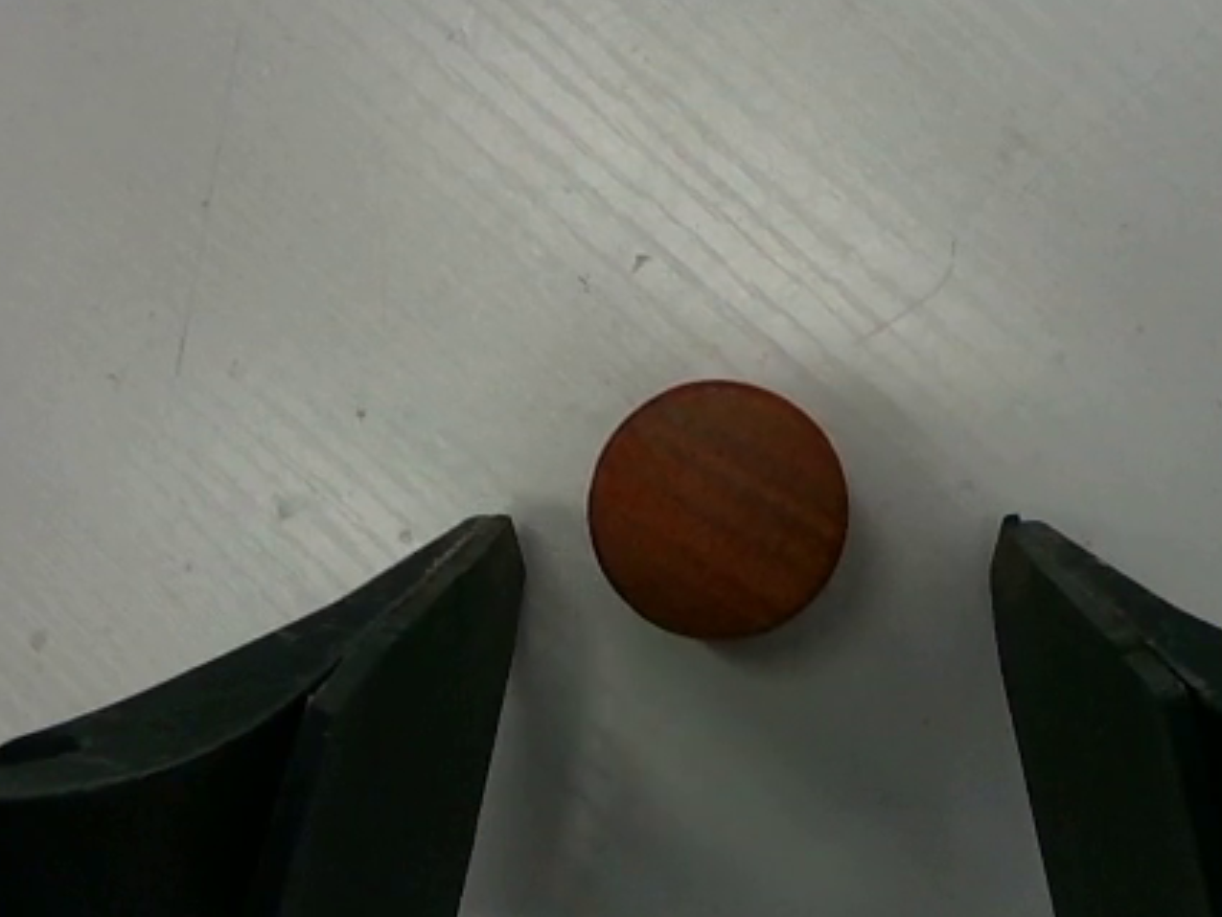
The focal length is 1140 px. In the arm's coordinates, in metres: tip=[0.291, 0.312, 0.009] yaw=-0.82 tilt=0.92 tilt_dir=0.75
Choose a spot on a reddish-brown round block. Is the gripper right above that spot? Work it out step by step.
Reddish-brown round block: at (717, 504)
Spot straight below the gripper: (749, 544)
Gap right in the picture ≈ -0.003 m
Gap up in the picture ≈ 0.006 m
Picture right, in the arm's axes = (cos(yaw), sin(yaw)) = (cos(-0.82), sin(-0.82)) = (0.682, -0.731)
Picture up, in the arm's axes = (-sin(yaw), cos(yaw)) = (0.731, 0.682)
Move = gap right × picture right + gap up × picture up = -0.003 × (0.682, -0.731) + 0.006 × (0.731, 0.682) = (0.002, 0.006) m
Goal = tip + move = (0.291, 0.312) + (0.002, 0.006) = (0.293, 0.318) m
Distance to move = √(0.002² + 0.006²) = 0.006 m
Lined up (within 0.02 m)? 0.006 < 0.02, so yes
